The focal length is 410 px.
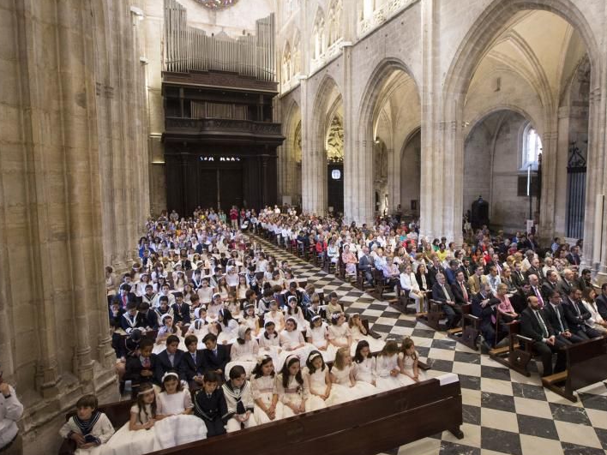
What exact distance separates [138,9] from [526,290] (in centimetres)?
1696

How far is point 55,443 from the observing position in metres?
3.93

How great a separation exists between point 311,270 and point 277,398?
27.8ft

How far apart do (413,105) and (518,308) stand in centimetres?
1774

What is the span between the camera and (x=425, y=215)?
13176 mm

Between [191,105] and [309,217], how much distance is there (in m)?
10.2

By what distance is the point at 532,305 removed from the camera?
5667 mm

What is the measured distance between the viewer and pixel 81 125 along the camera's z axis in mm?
4217

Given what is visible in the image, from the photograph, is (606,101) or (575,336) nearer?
(575,336)

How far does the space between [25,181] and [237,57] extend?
23.4m

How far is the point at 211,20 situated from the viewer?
2690 centimetres

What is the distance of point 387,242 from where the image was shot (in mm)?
12315

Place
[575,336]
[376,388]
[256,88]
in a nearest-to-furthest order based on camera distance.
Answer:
1. [376,388]
2. [575,336]
3. [256,88]

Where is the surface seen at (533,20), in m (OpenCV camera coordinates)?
(7.72, -6.95, 12.80)

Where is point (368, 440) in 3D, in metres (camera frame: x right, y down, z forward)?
(0.65, 2.09, 4.02)

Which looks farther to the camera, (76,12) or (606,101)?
(606,101)

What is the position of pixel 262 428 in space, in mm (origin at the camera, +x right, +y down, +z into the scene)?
(-340, 1741, 3643)

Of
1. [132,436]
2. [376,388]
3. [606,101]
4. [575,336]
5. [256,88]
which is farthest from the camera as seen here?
[256,88]

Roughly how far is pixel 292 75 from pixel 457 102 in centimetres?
1594

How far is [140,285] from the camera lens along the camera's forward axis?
8.22 metres

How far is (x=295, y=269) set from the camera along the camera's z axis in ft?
42.6

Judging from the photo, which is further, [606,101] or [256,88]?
[256,88]

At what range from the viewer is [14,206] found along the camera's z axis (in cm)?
367
